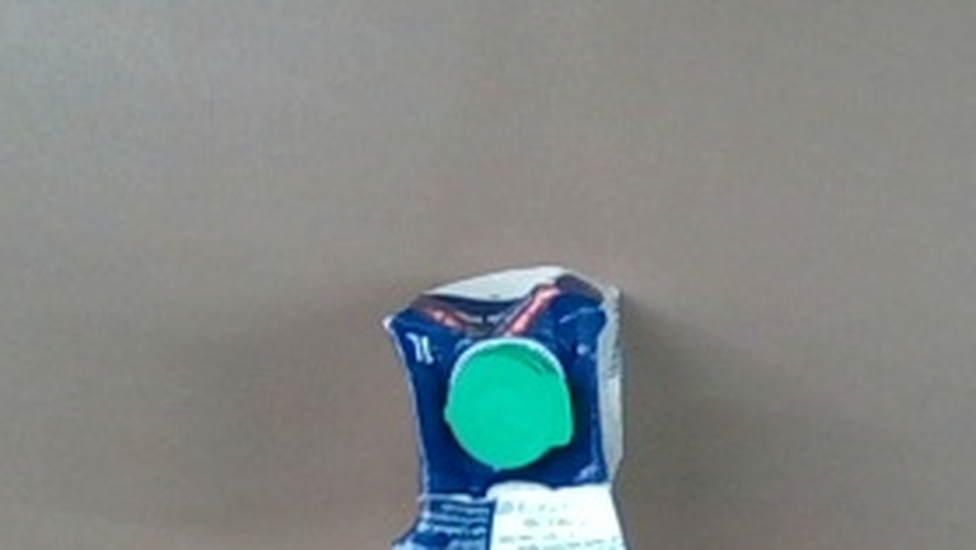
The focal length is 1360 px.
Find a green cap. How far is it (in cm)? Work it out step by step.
Pixel: (505, 390)
Opposite edges: (479, 344), (537, 459)
Size in the image = √((537 - 479)² + (459 - 344)²) = 129 px
Physical size ≈ 3.4 cm
Distance from the camera = focal length · physical size / size in the image = 1360 · 3.4 / 129 = 35.8 cm
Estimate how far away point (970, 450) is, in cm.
55.3
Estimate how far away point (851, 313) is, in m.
0.545
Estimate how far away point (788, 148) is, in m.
0.534
